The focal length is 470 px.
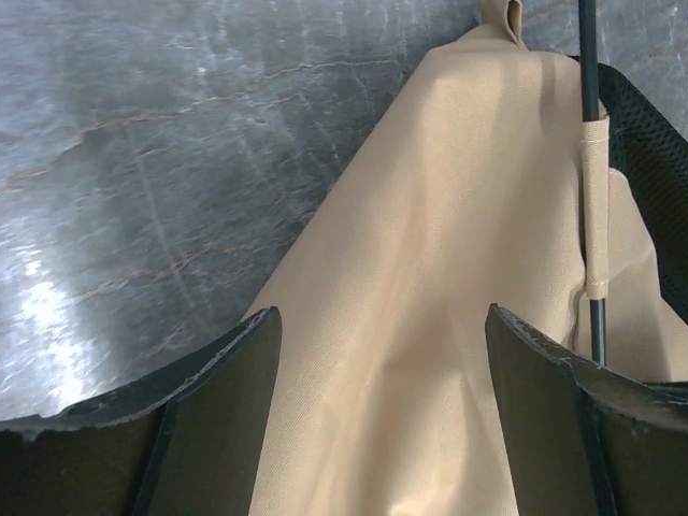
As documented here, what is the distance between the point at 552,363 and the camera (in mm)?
91

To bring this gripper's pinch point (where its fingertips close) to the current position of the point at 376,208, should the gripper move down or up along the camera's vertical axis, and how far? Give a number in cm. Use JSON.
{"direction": "up", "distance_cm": 3.9}

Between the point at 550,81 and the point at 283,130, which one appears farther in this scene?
the point at 283,130

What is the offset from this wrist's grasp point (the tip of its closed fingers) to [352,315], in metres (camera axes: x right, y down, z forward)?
(-0.009, 0.003, 0.033)

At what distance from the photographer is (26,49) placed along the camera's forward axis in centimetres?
17.6

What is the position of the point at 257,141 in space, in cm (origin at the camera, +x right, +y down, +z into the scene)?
(-3.9, -5.3, 21.5)

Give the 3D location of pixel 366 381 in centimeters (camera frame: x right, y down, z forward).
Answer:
(1.0, 5.3, 19.8)

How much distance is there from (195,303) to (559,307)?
16.1 centimetres

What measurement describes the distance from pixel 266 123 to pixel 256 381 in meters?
0.133

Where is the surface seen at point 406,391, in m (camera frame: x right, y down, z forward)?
(0.028, 0.058, 0.200)

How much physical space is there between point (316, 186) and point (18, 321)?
0.134m

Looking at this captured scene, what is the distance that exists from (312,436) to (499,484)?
3.50 inches

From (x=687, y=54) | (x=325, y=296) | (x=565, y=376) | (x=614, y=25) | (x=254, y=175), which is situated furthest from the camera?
(x=687, y=54)

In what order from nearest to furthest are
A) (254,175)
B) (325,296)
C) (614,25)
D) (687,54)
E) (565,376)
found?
(565,376) → (325,296) → (254,175) → (614,25) → (687,54)

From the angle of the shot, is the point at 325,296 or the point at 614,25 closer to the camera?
the point at 325,296

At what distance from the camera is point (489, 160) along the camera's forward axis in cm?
19.4

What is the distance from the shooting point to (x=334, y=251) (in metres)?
0.182

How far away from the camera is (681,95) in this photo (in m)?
0.337

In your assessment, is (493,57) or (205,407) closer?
(205,407)

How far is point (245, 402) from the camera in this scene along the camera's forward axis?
0.113 m

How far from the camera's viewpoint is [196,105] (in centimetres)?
20.2

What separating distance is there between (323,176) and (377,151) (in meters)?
0.051

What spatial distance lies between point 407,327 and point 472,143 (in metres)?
0.083

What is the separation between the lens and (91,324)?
0.204 meters

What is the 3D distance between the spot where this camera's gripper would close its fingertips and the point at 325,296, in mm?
37

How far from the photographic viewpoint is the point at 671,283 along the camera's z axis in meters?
0.232

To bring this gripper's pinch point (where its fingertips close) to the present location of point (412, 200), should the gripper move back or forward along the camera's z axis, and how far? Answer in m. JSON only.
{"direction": "forward", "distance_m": 0.039}
